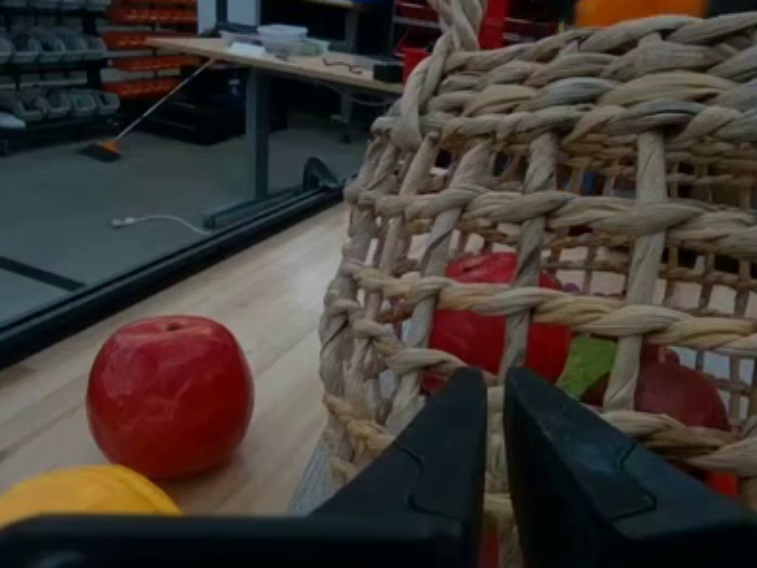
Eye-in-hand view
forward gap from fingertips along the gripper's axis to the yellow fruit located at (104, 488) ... 7.8 centimeters.
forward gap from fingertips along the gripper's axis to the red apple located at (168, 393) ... 17.0 centimeters.
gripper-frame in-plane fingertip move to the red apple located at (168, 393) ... Left 14.5 centimeters / down 9.5 centimeters.
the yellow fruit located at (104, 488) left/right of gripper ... Left.
